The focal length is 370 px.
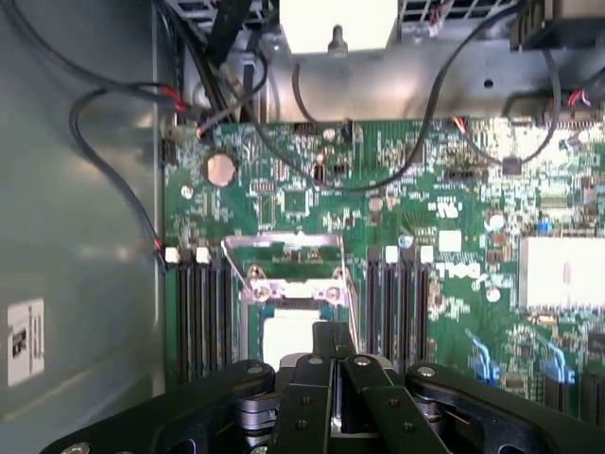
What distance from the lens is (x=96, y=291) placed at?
0.616 ft

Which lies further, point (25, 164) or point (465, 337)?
point (465, 337)

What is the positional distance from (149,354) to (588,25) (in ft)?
0.935

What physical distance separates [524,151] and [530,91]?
44 mm

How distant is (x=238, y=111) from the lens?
0.841ft

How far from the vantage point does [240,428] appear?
98 mm

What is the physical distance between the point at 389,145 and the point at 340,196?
0.044 metres

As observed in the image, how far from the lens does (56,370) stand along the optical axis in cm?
16.1

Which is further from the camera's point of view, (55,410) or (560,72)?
(560,72)

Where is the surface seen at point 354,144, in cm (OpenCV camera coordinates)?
(3.3, -5.5, 23.3)

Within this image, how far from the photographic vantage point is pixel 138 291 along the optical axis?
0.738 ft

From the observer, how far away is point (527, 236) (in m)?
0.218

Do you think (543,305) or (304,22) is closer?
(304,22)

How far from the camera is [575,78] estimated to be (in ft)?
0.731

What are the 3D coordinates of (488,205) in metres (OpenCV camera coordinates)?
(0.113, -0.016, 0.225)

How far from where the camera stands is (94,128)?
7.17 inches

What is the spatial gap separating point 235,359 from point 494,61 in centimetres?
25.6

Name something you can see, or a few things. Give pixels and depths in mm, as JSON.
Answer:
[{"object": "small flat square silver-grey cpu", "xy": [286, 339], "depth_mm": 236}]
